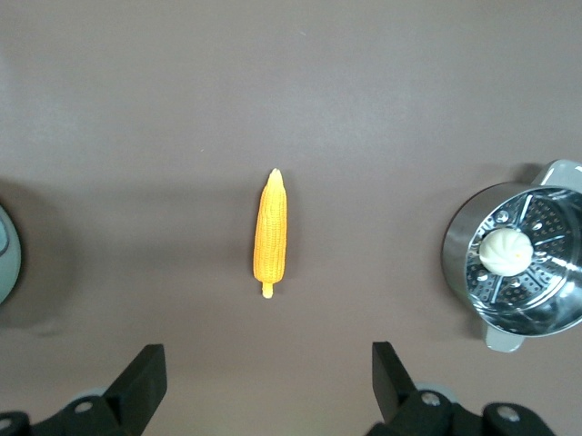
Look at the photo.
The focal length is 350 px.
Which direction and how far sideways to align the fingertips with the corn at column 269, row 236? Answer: For the fingers to line up with the corn at column 269, row 236, the hand should shift 2.2 cm to the left.
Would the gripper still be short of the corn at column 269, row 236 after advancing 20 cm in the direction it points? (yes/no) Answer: yes
